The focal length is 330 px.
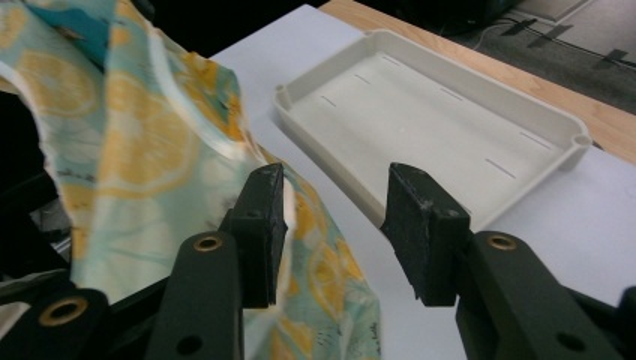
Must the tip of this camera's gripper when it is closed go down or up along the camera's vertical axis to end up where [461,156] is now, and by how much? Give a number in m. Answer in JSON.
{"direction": "up", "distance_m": 0.032}

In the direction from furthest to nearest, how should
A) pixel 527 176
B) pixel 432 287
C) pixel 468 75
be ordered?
pixel 468 75, pixel 527 176, pixel 432 287

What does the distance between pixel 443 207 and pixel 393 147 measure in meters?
0.330

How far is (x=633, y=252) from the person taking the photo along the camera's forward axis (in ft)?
0.900

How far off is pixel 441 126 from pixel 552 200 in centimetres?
14.1

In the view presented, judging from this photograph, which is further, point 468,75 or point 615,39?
point 615,39

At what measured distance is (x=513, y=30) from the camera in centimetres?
151.2

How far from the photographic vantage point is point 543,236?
0.298m

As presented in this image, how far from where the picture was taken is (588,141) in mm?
306

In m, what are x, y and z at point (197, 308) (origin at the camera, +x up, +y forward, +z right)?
(-0.021, 0.053, -0.020)

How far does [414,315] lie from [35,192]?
535mm

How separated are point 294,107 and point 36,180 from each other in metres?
0.383

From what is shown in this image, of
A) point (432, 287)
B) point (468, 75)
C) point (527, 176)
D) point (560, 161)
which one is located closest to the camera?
point (432, 287)

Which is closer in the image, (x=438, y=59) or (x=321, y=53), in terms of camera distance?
(x=438, y=59)

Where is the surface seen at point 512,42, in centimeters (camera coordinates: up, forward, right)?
(62.3, 146.9, 88.6)

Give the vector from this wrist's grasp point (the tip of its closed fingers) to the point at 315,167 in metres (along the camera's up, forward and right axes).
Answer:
(0.022, 0.295, -0.011)

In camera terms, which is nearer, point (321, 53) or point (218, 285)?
point (218, 285)

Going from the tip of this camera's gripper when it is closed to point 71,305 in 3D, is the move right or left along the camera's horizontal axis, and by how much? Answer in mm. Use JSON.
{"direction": "left", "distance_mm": 52}

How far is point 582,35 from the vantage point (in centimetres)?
138.9

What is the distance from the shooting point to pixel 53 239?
135.2 centimetres

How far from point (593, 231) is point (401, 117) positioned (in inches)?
9.05

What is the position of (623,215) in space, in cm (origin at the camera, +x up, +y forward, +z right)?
(-3.2, 29.3, 27.7)

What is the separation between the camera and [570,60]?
1.323m

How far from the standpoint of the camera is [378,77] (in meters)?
0.479

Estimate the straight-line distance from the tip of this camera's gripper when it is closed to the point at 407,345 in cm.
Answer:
21.6

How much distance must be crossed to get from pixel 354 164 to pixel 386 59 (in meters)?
0.206

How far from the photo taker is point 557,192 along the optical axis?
1.047 ft
